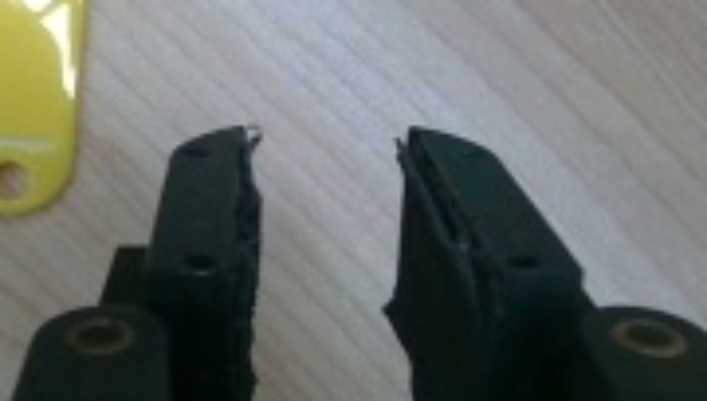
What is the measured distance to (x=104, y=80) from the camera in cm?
15.0

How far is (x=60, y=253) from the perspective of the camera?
0.149m

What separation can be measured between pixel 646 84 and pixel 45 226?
0.373 feet

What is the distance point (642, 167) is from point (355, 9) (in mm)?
61

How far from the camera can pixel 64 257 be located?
0.488 feet

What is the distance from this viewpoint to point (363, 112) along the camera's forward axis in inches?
6.19

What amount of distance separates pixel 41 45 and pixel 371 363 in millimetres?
82

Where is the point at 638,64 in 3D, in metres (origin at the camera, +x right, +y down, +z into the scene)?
(0.052, -0.026, 0.165)

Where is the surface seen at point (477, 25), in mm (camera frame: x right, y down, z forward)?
(22, -33, 160)

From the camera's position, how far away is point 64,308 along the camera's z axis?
0.488 ft

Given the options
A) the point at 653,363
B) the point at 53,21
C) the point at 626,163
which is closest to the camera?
the point at 653,363

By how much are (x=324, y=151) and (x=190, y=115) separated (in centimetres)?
2.5

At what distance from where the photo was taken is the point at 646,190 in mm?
165

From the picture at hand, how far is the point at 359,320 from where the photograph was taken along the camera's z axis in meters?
0.157

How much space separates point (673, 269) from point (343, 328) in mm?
62

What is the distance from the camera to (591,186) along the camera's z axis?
0.537ft

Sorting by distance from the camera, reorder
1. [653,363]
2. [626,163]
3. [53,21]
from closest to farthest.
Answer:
1. [653,363]
2. [53,21]
3. [626,163]

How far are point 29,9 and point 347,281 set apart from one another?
75mm

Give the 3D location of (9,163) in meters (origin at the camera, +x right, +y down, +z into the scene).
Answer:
(-0.061, -0.007, 0.146)

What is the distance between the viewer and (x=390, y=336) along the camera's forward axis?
158 millimetres

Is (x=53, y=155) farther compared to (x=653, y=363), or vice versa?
(x=53, y=155)

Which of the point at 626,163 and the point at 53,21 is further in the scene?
the point at 626,163
